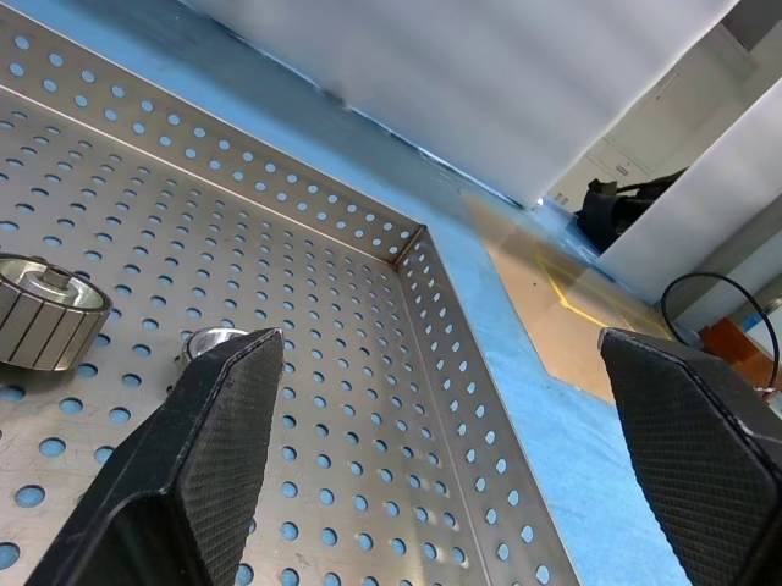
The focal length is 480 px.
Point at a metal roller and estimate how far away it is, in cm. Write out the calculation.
Position in the image: (53, 311)
Edges: (55, 266), (55, 370)
Size in the image = 370 − 266 = 104 px
True size ≈ 3.2 cm
Depth = focal length × true size / size in the image = 480 × 3.2 / 104 = 14.8 cm
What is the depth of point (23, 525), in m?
0.115
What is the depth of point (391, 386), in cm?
24.4
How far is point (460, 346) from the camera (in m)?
0.252
